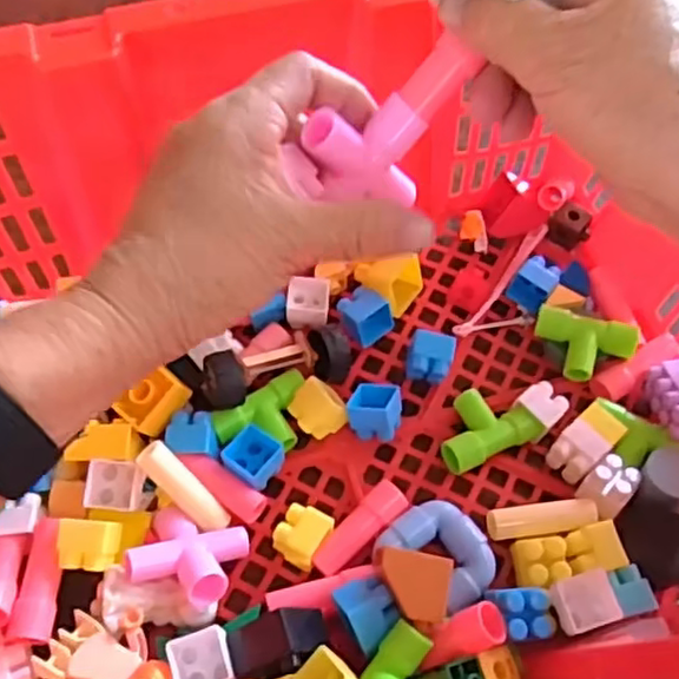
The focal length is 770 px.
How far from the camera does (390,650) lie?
0.33 meters

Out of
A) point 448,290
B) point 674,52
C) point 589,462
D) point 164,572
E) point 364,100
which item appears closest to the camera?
point 674,52

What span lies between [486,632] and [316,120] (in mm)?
222

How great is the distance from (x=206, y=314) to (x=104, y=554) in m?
0.17

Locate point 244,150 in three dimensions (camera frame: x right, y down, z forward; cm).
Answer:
(-3.1, -6.2, 25.5)

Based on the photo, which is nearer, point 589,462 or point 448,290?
point 589,462

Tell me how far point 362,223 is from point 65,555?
0.22m

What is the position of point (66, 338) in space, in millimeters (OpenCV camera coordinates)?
(-81, 0, 230)

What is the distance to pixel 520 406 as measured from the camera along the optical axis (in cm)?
41.1

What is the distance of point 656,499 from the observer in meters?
0.38

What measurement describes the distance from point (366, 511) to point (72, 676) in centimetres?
15.1

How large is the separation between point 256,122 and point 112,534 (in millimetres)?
207

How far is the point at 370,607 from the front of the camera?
341mm

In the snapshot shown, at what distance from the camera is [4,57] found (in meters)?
0.34

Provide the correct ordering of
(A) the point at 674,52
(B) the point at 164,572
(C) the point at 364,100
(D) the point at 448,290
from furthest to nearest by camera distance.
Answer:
(D) the point at 448,290, (B) the point at 164,572, (C) the point at 364,100, (A) the point at 674,52

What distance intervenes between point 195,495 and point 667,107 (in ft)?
0.89

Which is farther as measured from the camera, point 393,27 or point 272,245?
point 393,27

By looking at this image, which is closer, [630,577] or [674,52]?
[674,52]

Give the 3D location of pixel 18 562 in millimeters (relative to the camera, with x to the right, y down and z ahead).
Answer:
(-151, 105, 361)

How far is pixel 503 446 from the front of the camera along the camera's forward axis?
1.327 ft

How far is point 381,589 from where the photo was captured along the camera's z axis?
0.34m

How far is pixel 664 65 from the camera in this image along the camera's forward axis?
229 mm

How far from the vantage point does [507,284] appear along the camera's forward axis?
0.47 metres
